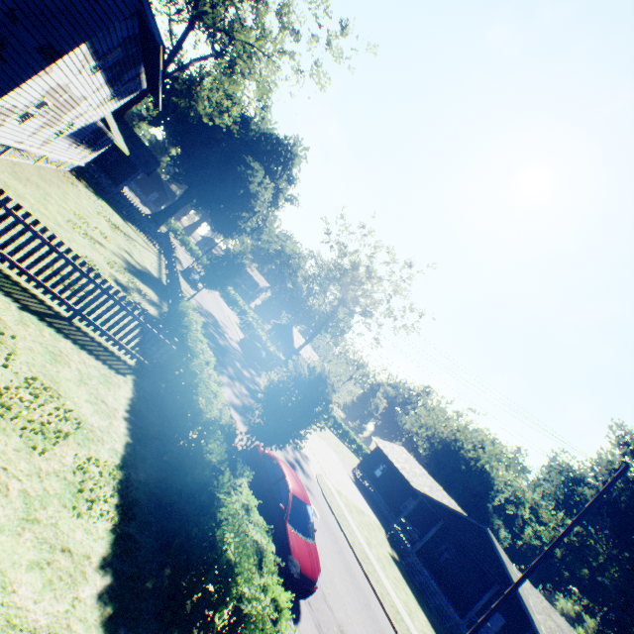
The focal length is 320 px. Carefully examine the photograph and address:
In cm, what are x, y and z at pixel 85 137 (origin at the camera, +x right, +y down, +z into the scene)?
(-1473, -1145, 2019)

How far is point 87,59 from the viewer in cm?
1170

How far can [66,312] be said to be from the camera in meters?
9.87

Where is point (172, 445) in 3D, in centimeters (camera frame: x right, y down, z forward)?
(-386, 344, 850)

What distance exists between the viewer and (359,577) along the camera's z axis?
576 inches

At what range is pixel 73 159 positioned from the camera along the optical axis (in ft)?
76.4

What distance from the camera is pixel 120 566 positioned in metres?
5.43

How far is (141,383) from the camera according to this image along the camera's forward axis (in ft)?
34.6

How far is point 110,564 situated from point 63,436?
8.57ft

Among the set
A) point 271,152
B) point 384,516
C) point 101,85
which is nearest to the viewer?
point 101,85

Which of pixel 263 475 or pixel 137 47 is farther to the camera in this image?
pixel 137 47

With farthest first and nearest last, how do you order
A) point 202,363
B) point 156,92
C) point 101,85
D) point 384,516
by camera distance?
point 384,516 → point 156,92 → point 101,85 → point 202,363

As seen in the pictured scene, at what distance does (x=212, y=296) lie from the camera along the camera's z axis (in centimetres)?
4772

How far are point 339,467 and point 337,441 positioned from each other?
16.6 meters

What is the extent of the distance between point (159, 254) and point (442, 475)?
58.2 meters

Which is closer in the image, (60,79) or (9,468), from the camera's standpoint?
(9,468)

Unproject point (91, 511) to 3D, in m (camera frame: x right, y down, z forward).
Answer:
(-4.02, 3.48, 5.66)

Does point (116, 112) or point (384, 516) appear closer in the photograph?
point (116, 112)

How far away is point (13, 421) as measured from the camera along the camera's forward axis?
5695 millimetres

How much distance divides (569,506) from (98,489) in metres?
53.3

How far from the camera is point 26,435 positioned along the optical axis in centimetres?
571

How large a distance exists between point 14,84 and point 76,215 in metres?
9.27

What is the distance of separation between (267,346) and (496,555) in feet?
100
